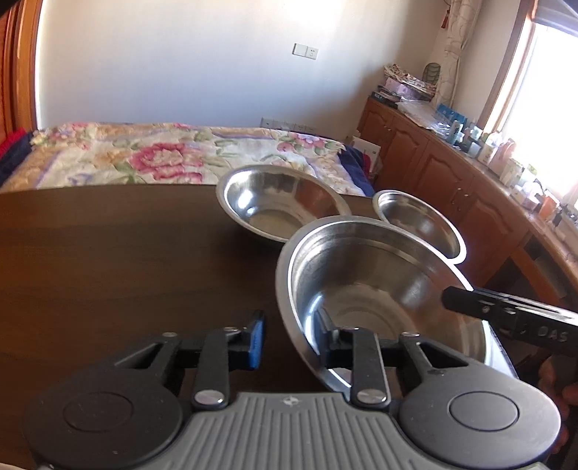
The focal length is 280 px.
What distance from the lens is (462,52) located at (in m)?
1.33

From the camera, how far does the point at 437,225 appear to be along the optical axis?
34.0cm

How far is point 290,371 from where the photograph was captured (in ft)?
0.58

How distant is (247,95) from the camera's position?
5.724 ft

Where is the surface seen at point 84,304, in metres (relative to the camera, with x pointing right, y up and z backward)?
(-0.160, -0.051, -0.167)

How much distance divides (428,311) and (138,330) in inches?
8.95

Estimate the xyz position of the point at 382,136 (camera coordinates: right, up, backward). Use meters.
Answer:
(0.661, 0.712, -1.794)

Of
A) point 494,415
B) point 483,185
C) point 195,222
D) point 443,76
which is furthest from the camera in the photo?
point 443,76

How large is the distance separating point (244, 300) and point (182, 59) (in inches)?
73.13

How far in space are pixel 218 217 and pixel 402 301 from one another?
19.8 centimetres

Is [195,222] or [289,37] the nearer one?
[195,222]

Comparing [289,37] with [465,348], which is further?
[289,37]

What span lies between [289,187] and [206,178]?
1.986ft

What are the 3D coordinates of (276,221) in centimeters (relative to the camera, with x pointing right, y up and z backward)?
(-1.4, 1.4, -29.9)

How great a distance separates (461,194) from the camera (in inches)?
47.12

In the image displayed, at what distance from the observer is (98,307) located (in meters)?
0.17

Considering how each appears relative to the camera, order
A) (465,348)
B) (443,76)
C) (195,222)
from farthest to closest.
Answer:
(443,76) → (195,222) → (465,348)

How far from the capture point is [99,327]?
15.8 centimetres

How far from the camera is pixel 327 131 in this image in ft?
6.80

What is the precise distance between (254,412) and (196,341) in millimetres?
45

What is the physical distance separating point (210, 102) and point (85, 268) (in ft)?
6.01

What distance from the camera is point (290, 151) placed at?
114.2cm

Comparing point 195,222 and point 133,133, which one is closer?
point 195,222
